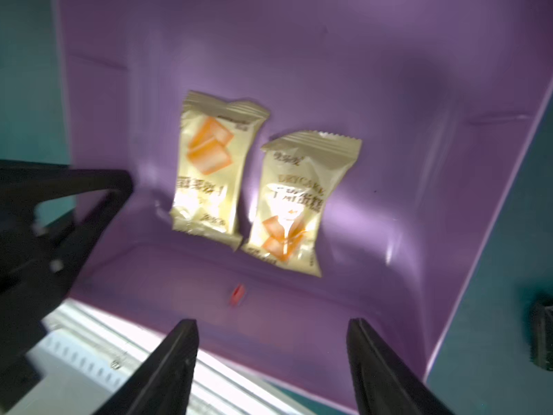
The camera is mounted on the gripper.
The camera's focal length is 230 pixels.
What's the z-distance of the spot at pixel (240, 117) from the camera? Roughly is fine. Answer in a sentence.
Looking through the camera, the spot at pixel (240, 117) is about 0.16 m away.
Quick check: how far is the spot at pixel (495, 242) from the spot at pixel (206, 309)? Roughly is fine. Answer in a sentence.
The straight-line distance between the spot at pixel (495, 242) and the spot at pixel (206, 309) is 0.20 m.
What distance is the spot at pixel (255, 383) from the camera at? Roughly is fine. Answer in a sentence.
Seen from the camera, the spot at pixel (255, 383) lies at a depth of 0.23 m.
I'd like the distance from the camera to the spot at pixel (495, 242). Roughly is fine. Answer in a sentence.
The spot at pixel (495, 242) lies at roughly 0.17 m from the camera.
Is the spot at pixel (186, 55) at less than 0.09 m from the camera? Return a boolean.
False
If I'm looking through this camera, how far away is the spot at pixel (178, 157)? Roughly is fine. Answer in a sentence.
Measured from the camera, the spot at pixel (178, 157) is 0.18 m away.
